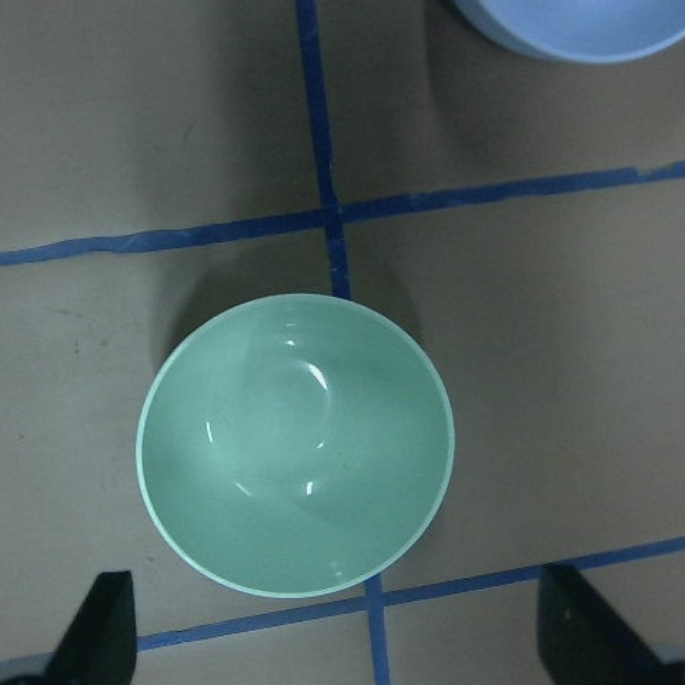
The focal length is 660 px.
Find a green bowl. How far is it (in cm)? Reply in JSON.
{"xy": [297, 427], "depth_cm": 37.0}
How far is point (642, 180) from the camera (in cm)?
37.3
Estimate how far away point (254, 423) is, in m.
0.367
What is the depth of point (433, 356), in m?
0.381
